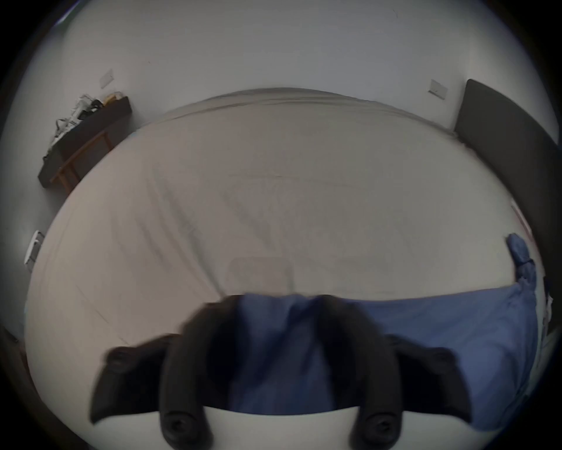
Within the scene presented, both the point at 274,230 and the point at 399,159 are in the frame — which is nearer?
the point at 274,230

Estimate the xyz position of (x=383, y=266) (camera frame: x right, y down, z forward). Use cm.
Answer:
(8.6, 3.4, 12.1)

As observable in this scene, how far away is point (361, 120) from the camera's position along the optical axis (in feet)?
1.205

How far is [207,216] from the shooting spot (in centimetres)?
15.7

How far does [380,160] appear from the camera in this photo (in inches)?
8.93

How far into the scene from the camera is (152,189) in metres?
0.193

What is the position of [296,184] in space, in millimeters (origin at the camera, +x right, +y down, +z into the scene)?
(17, -47, 184)

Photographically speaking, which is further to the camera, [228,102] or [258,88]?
[258,88]

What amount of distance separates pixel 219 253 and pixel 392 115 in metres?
0.793

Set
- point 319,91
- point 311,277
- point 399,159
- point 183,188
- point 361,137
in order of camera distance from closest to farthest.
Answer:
point 311,277, point 183,188, point 399,159, point 361,137, point 319,91

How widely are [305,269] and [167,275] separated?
117 mm

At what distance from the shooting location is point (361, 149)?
9.67 inches

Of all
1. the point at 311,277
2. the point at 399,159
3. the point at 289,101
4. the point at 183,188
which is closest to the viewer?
the point at 311,277

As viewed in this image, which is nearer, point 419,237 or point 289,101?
point 419,237

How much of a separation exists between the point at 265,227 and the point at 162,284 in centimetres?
10.5

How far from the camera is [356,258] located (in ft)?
0.417

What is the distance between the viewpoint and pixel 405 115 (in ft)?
1.794

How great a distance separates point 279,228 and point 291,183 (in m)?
0.065

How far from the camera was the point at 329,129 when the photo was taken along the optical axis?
0.302 metres

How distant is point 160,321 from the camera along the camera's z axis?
0.304 ft

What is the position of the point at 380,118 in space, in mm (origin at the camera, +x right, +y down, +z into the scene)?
(327, -353, 411)

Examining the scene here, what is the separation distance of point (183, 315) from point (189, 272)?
1.42 inches

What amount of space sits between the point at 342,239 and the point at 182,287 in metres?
0.140
